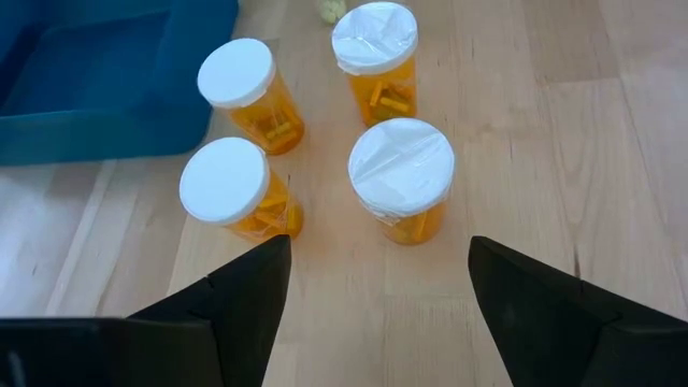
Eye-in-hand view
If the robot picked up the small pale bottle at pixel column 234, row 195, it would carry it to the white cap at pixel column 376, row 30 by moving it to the right in the frame.
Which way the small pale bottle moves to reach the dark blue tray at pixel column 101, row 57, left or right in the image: left.
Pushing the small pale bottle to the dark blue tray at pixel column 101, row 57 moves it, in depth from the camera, farther
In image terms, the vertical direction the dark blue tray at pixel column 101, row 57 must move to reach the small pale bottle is down.
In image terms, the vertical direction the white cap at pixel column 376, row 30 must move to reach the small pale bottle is down.
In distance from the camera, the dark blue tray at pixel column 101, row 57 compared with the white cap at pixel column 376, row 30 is farther.
